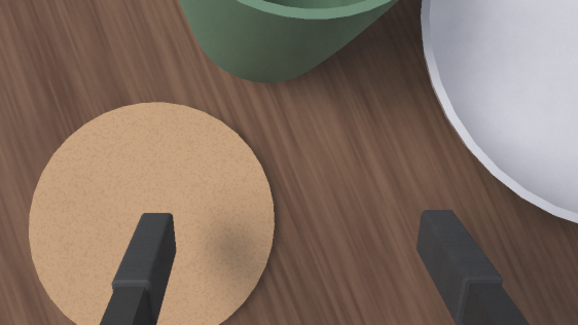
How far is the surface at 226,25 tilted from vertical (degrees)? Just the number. 4
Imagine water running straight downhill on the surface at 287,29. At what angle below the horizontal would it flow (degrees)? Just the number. 88
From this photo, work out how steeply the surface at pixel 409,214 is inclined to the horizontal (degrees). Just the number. 0
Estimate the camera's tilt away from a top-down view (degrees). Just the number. 12
